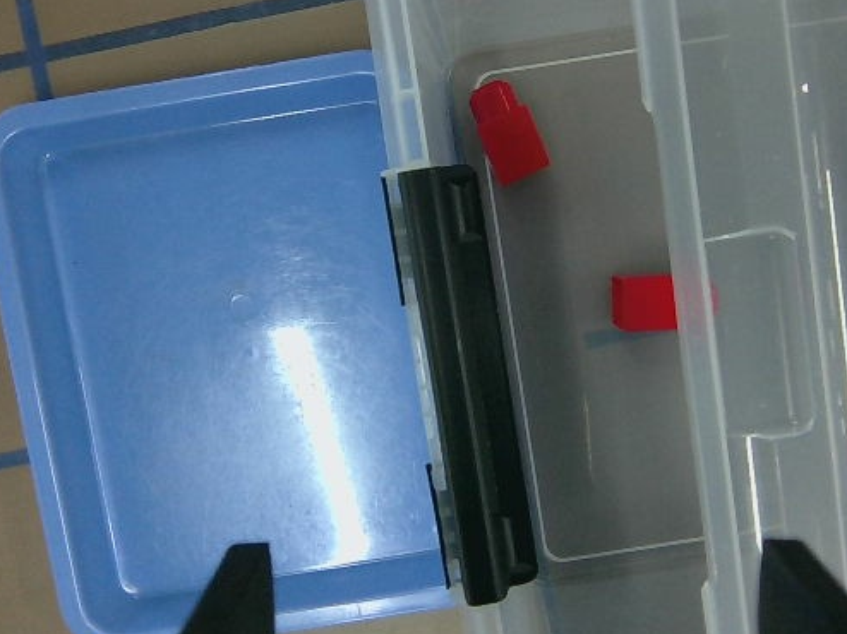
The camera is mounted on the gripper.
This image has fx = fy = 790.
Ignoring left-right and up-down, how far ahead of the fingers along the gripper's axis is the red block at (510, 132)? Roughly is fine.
30 cm.
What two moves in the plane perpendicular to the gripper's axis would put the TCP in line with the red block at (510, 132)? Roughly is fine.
2 cm to the right, 10 cm up.
